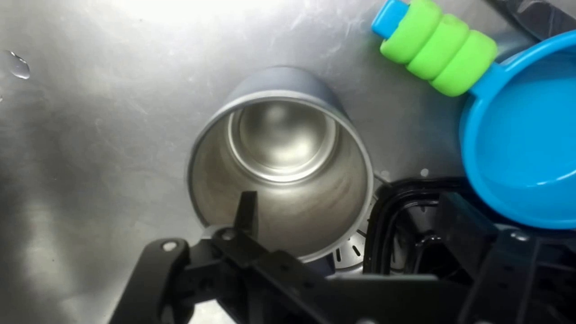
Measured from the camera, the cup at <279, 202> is 0.222 metres away.
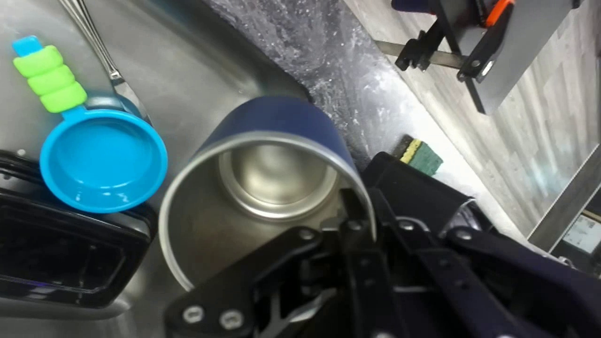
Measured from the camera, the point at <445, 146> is 0.539 metres away.
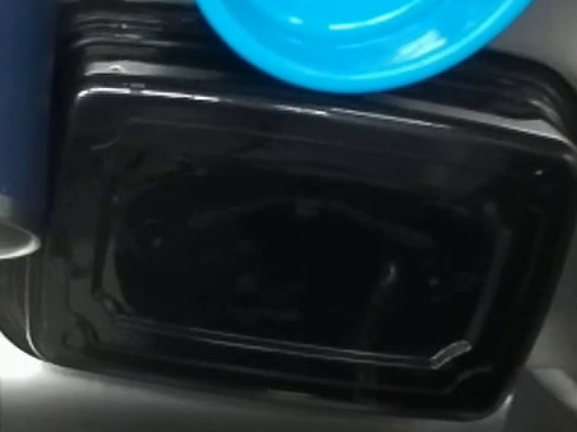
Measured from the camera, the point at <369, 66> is 0.325 metres away.
